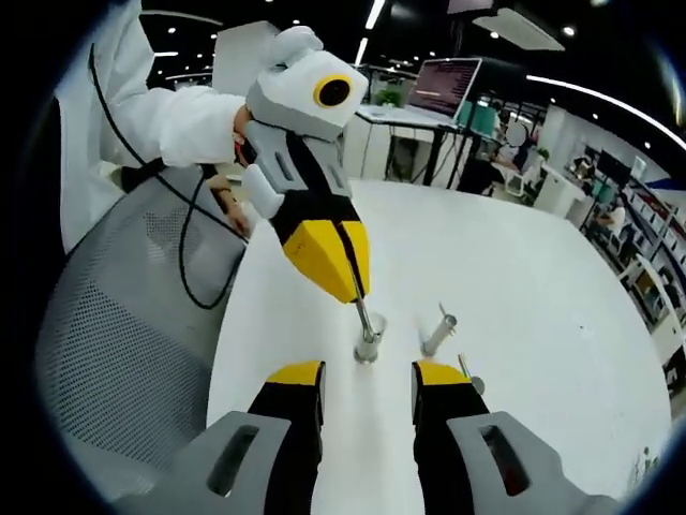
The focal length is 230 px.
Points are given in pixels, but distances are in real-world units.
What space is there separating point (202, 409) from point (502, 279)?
48.6 centimetres

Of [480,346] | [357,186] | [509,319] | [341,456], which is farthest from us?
[357,186]

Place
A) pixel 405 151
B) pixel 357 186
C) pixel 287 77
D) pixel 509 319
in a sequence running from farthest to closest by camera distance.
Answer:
pixel 405 151 → pixel 357 186 → pixel 509 319 → pixel 287 77

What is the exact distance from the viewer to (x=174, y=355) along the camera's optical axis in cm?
17.4

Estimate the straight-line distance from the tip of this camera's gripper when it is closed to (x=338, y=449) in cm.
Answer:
10.8

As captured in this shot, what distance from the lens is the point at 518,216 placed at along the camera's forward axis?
56.3 centimetres

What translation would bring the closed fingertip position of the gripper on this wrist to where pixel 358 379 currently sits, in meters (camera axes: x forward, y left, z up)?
(0.079, 0.003, -0.055)

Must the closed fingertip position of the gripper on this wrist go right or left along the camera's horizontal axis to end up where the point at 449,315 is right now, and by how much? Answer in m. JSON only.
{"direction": "right", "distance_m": 0.081}

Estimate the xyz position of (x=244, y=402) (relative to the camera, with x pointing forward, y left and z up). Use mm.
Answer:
(168, 108, -135)

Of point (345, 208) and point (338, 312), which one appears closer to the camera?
point (345, 208)

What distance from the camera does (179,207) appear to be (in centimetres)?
21.4

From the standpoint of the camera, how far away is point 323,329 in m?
0.243

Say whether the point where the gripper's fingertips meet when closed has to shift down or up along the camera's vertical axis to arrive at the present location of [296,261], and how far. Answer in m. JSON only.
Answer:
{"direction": "up", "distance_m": 0.062}

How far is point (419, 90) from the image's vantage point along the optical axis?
647mm

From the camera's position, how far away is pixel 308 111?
12.7 centimetres

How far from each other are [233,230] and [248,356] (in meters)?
0.195

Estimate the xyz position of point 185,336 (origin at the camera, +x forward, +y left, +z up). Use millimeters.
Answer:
(199, 201, -87)

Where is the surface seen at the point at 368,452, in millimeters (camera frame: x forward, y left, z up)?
(149, -10, -169)

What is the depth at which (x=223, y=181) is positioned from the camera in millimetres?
714

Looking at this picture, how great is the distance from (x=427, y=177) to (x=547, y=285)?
621 mm

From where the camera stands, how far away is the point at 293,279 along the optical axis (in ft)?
0.955

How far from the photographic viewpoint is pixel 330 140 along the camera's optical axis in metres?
0.169

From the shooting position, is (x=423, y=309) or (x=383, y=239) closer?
(x=423, y=309)

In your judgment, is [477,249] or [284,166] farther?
[477,249]

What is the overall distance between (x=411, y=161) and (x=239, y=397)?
271.1 centimetres

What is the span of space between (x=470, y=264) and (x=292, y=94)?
35.8cm

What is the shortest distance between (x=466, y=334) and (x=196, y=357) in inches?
13.24
